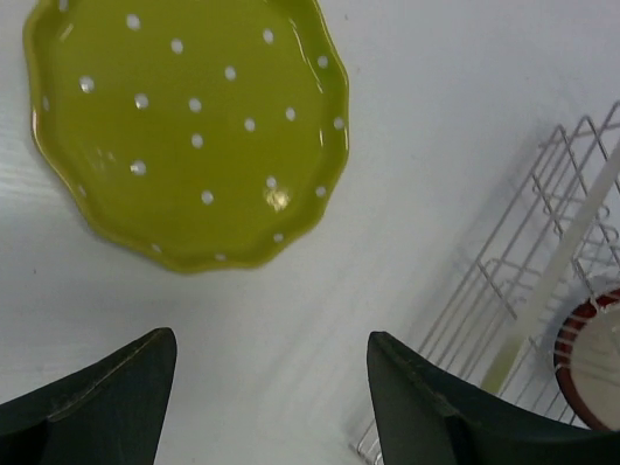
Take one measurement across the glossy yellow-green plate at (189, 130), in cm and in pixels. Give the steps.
True size: about 19.1 cm
Edges: (33, 136), (348, 136)
Apparent size = 348 - 33 = 315 px
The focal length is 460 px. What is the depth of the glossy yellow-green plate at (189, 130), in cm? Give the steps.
Depth = focal length * true size / apparent size = 460 * 19.1 / 315 = 27.9 cm
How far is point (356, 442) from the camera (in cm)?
39.0
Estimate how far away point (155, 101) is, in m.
0.26
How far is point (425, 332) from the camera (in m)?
0.41
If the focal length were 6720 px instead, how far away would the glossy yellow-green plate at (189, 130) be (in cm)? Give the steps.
Depth = focal length * true size / apparent size = 6720 * 19.1 / 315 = 407.5 cm
